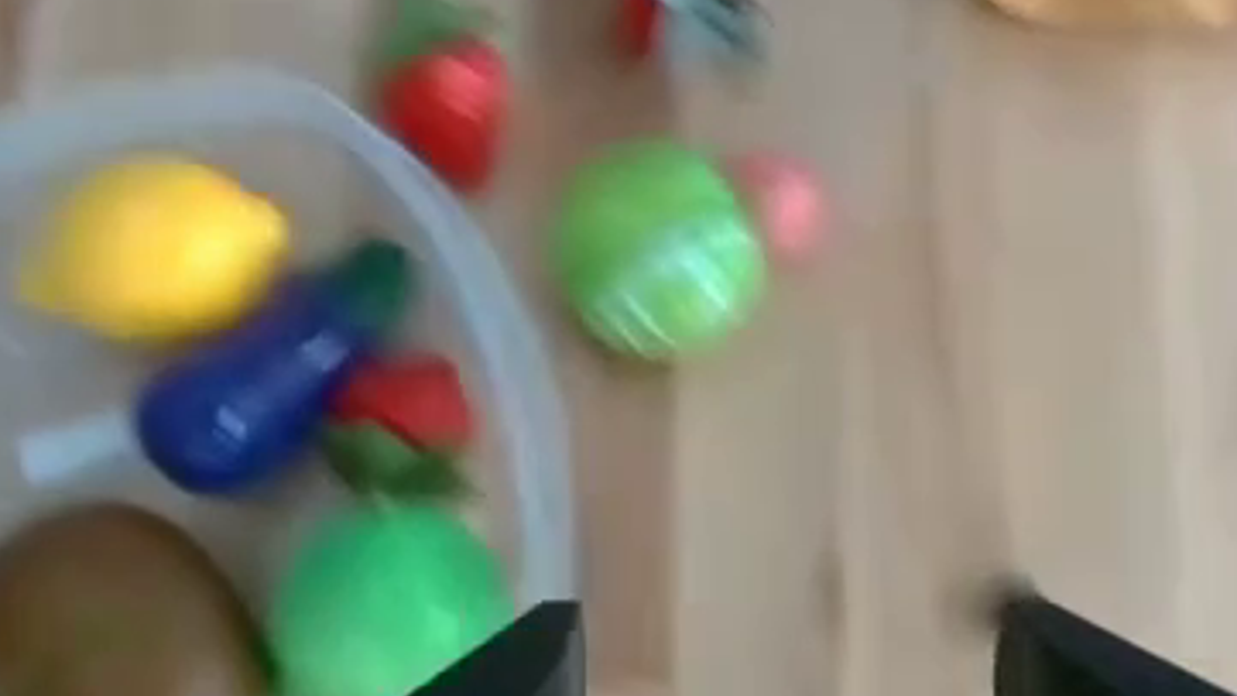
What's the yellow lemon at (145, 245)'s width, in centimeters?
approx. 4.8 cm

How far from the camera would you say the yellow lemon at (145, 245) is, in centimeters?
approx. 24.2 cm

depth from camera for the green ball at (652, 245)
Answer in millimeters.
approx. 254 mm

